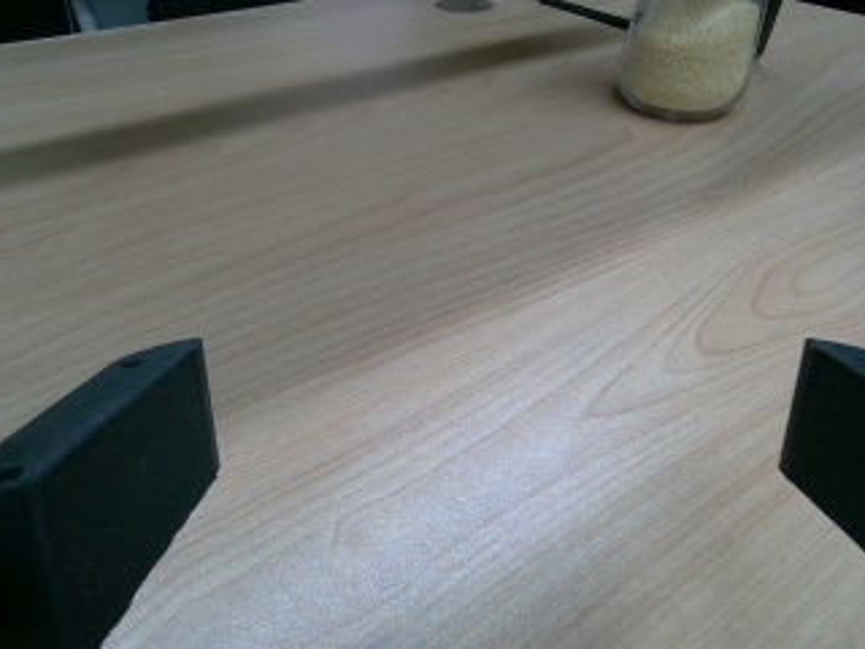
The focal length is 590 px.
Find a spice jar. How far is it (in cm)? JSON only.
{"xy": [690, 41], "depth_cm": 39.7}
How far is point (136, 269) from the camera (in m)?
0.296
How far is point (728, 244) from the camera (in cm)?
31.3
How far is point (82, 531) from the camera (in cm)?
6.3
